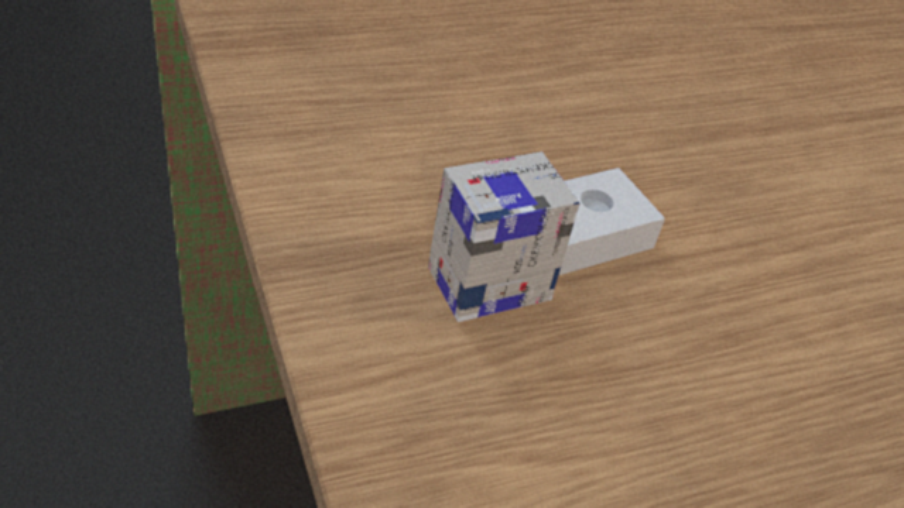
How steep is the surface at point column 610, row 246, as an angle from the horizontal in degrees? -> 90
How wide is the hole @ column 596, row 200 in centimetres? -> 2.4
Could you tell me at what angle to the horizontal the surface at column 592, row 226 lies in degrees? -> 0
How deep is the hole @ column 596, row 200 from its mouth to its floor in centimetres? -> 0.9
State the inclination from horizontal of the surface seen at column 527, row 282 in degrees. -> 90
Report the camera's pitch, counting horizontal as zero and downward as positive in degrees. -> 44
